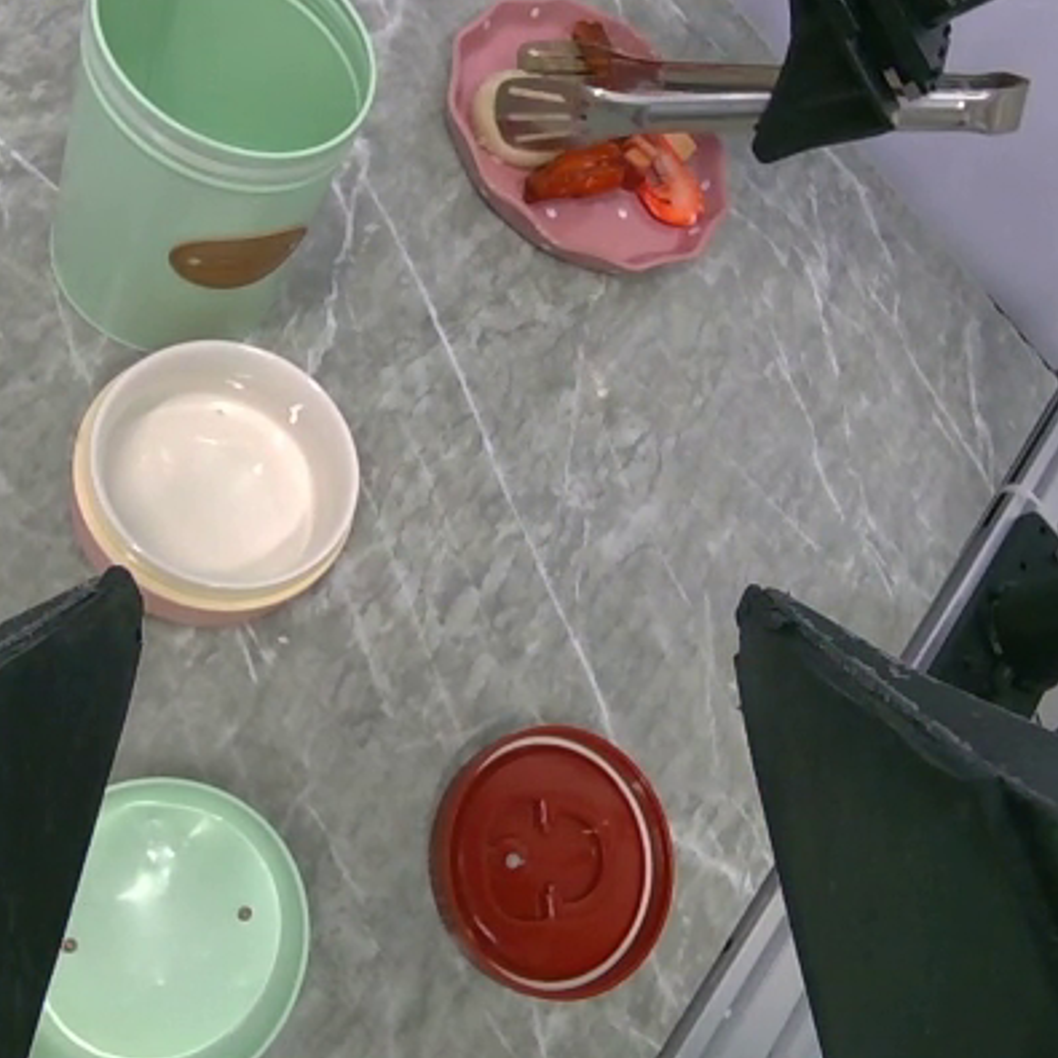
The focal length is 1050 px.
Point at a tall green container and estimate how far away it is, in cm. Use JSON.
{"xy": [226, 76], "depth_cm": 44.9}
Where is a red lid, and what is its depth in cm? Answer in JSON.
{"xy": [553, 866], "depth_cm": 47.6}
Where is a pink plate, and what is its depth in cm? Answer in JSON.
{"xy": [601, 234], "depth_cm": 62.5}
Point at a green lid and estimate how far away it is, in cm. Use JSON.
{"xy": [186, 952], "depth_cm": 39.2}
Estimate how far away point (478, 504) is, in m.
0.533
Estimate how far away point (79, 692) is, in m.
0.128
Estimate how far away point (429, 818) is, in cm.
46.6
